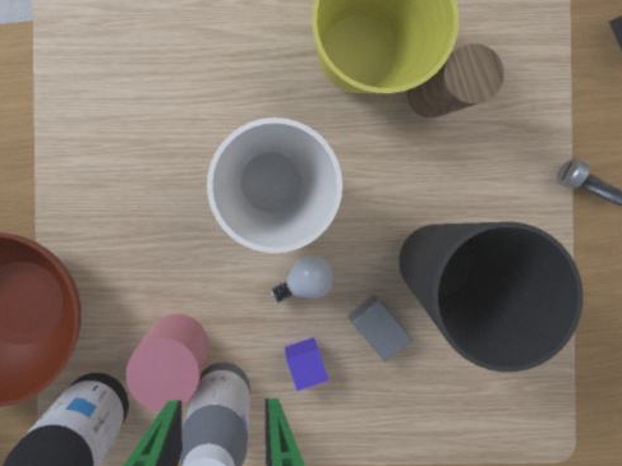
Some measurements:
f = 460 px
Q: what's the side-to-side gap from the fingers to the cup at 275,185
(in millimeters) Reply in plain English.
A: The arm's lateral step to align the jaws with the cup at 275,185 is 25 millimeters to the right.
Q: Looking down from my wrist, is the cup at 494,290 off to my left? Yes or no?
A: No.
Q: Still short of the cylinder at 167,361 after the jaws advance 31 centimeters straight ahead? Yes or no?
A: No.
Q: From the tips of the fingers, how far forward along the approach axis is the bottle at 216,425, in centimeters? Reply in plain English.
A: Only counting the approach direction, the bottle at 216,425 is forward of the fingertip plane by 14.5 centimeters.
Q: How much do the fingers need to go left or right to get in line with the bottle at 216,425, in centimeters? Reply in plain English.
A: The left-right offset of the bottle at 216,425 with respect to the end effector is 1.4 centimeters to the left.
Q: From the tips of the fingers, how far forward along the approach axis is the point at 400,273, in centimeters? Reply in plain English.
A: Measured along the approach axis, the fingertips are short of the point at 400,273 by 22.9 centimeters.
